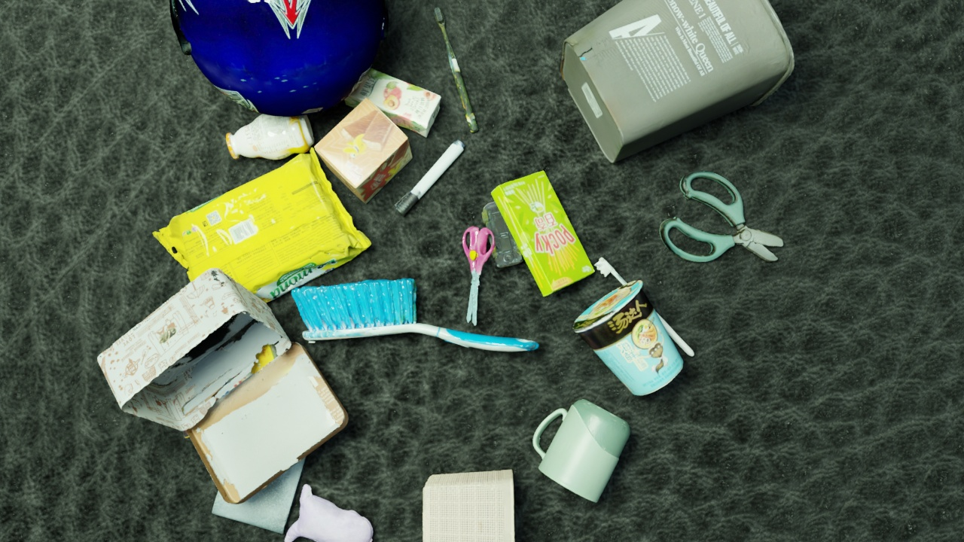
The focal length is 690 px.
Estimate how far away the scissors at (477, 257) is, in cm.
91.6
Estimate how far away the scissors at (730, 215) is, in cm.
94.9
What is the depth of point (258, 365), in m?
0.89
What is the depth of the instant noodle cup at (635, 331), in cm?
88.9
